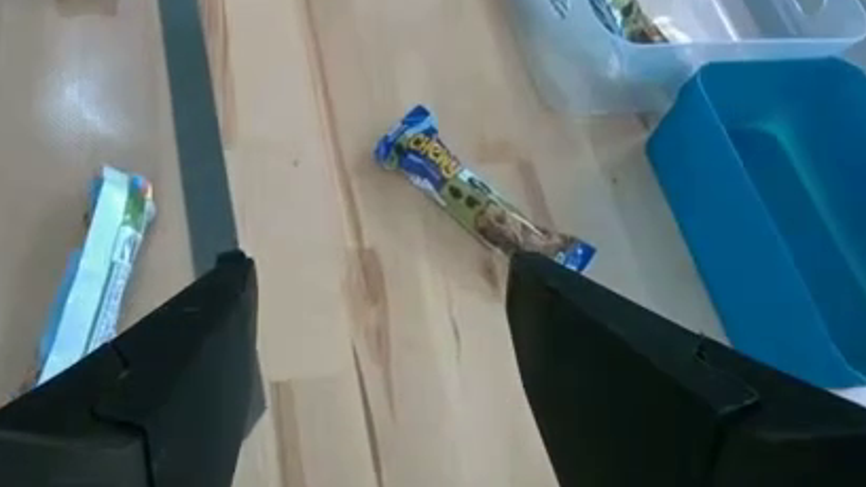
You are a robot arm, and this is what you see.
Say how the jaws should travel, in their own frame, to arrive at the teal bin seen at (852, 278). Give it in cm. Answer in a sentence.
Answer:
Measured from the fingertips in the gripper frame, the teal bin seen at (852, 278) lies 31.1 cm to the right, 15.4 cm down and 27.8 cm forward.
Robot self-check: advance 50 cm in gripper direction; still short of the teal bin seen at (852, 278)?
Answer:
No
